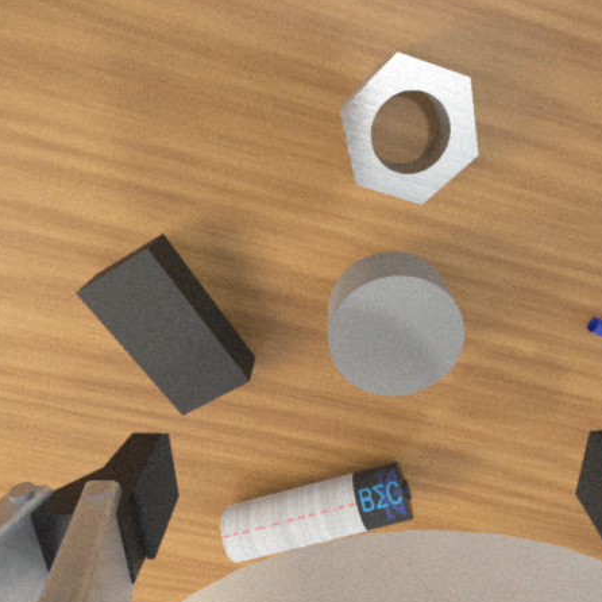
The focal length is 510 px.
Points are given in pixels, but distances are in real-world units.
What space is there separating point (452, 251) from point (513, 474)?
97 millimetres

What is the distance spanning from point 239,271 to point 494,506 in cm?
14.0

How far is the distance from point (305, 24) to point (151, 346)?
3.96 inches

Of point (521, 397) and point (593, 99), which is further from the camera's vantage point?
point (521, 397)

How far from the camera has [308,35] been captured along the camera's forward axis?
0.451ft

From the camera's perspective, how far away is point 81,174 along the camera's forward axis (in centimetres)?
15.6

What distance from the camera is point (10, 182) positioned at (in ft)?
0.517

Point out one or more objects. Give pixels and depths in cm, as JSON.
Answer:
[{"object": "nut", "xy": [446, 142], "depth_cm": 13.3}, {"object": "block", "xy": [169, 325], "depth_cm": 15.7}, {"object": "cylinder", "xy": [393, 324], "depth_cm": 14.8}, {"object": "battery", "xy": [316, 513], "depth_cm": 18.3}]

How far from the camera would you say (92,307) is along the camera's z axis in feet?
0.512

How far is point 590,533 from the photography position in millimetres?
206

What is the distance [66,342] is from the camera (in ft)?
0.588

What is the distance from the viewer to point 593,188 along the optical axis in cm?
14.9

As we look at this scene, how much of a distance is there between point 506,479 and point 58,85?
0.662 ft

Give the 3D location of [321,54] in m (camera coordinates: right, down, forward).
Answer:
(0.006, -0.065, 0.139)

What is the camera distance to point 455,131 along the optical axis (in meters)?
0.129

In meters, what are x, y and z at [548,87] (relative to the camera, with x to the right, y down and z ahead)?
(0.068, -0.058, 0.139)

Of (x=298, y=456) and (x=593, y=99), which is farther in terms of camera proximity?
(x=298, y=456)
